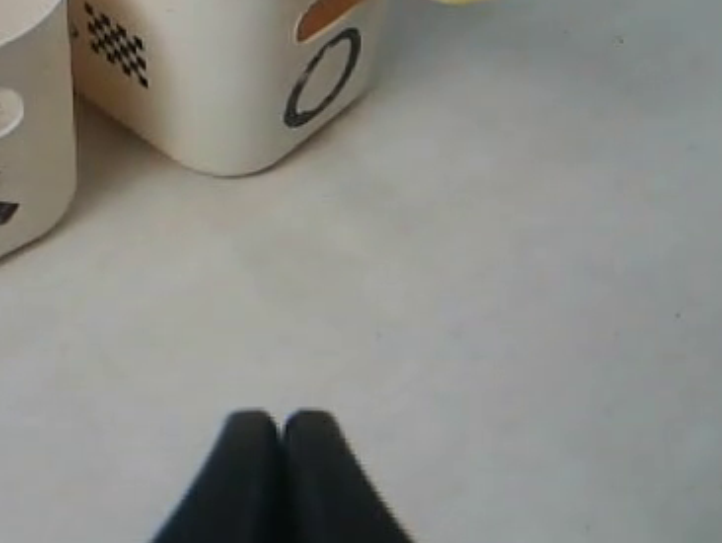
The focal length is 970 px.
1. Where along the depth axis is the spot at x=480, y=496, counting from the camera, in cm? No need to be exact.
That's 46cm.
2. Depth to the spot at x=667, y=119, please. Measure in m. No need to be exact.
Looks like 0.63m.
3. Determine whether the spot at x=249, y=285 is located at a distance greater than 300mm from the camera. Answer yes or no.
yes
